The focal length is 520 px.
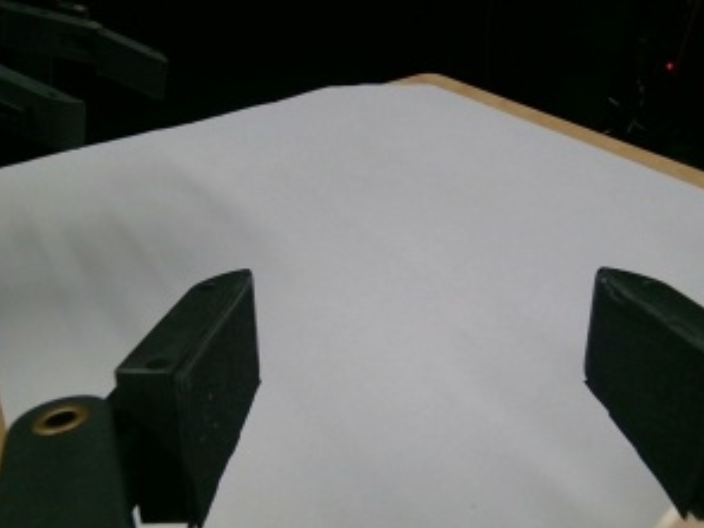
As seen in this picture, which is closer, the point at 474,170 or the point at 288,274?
the point at 288,274

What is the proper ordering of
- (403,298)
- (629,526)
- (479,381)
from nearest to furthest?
(629,526) < (479,381) < (403,298)

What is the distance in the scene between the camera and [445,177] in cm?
45.2

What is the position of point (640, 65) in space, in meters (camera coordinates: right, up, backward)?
(0.982, 0.675, -1.702)

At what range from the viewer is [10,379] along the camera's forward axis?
286 mm

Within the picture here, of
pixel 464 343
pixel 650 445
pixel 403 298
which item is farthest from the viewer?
pixel 403 298

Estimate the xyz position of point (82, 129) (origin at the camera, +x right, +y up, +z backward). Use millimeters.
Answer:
(-117, 58, -229)

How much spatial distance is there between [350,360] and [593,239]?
0.209 m

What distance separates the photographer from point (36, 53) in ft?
0.926

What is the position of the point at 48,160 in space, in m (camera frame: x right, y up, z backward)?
(-0.281, 0.096, -0.493)

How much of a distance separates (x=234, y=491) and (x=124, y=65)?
0.232m

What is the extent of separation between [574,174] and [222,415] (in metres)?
0.438

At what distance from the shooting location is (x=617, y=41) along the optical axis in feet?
4.820

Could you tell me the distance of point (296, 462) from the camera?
239 mm

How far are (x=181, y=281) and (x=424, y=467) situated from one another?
0.201 metres

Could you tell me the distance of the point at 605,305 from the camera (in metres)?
0.091

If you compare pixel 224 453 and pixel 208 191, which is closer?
pixel 224 453

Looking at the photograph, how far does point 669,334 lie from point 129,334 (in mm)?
297

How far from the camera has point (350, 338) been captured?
0.299m

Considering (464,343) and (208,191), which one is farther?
(208,191)

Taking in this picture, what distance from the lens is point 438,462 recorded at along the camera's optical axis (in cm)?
23.5

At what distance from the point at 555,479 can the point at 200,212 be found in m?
0.314

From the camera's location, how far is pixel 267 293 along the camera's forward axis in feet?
1.097
